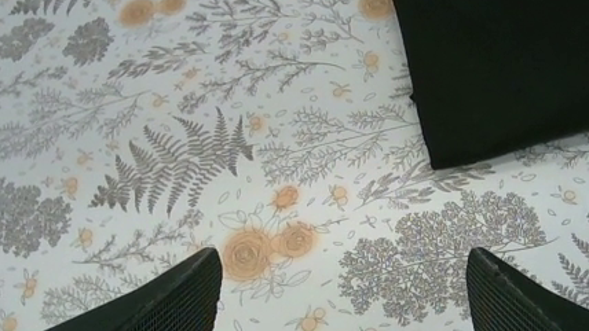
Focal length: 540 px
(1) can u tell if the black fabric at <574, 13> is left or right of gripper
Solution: right
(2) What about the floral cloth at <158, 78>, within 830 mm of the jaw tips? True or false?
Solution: True
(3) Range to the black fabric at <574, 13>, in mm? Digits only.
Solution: 415
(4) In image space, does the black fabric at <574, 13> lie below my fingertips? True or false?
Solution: False
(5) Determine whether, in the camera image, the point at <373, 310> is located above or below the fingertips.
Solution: Below
